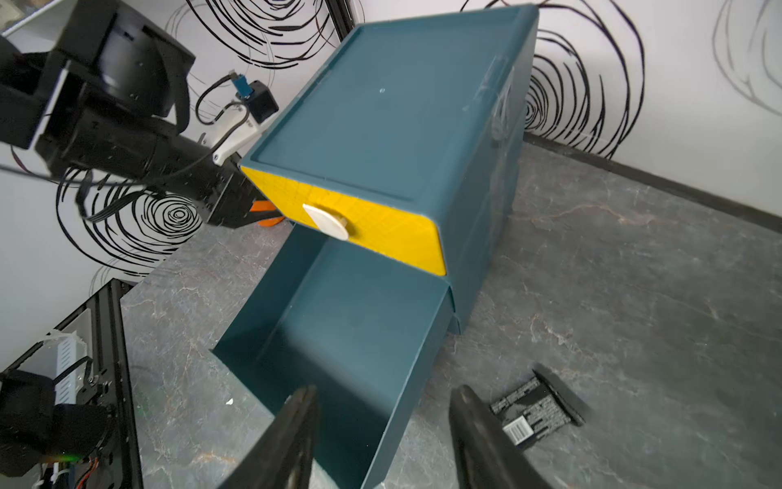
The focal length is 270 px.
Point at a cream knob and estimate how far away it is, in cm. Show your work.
Pixel: (326, 221)
Endpoints: (303, 207), (348, 238)
Size in pixels = √((348 - 303)² + (238 - 207)²) = 55 px
Real size ≈ 4.3 cm
Depth = focal length × real size / size in pixels = 270 × 4.3 / 55 = 21.1 cm
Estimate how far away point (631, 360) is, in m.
0.268
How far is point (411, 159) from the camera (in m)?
0.173
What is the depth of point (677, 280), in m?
0.288
